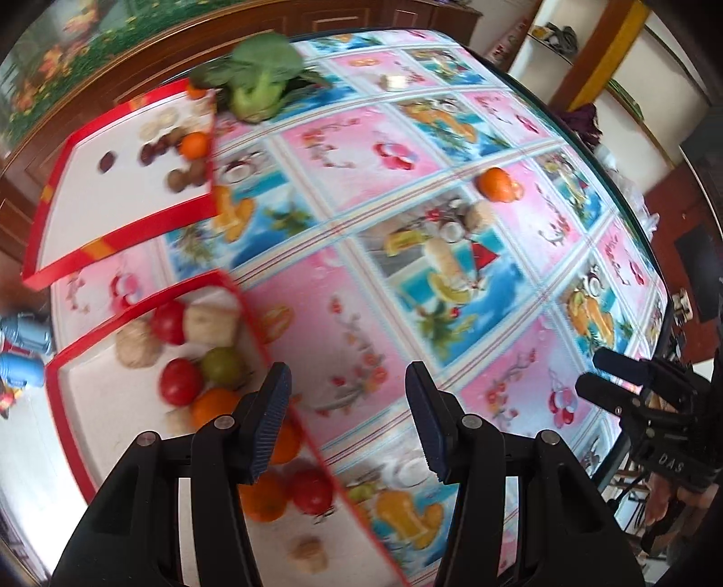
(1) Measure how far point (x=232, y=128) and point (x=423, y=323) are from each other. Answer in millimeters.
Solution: 288
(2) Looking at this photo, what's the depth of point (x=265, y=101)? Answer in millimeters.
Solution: 234
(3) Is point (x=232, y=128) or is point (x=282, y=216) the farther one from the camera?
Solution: point (x=232, y=128)
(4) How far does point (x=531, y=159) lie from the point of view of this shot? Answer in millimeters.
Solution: 287
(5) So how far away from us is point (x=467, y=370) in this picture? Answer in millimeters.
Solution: 198
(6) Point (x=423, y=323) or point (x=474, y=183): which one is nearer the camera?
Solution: point (x=423, y=323)
